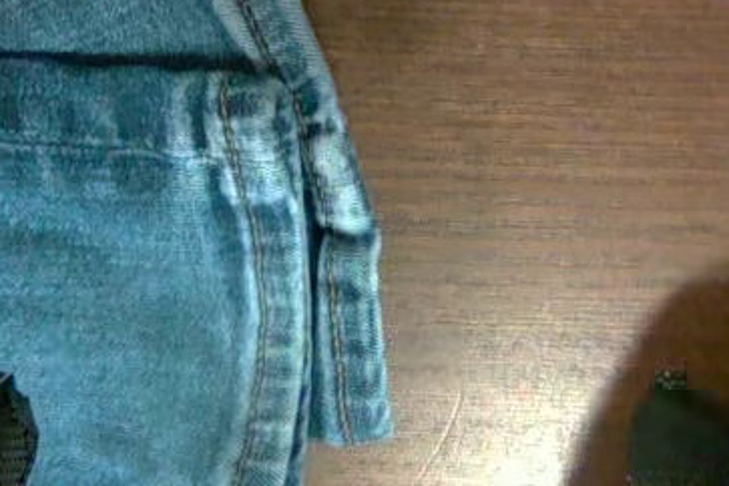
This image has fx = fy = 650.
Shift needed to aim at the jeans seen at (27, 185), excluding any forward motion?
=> Left by 7.0 cm, up by 0.5 cm.
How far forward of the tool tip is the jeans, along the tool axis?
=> Approx. 6.4 cm.
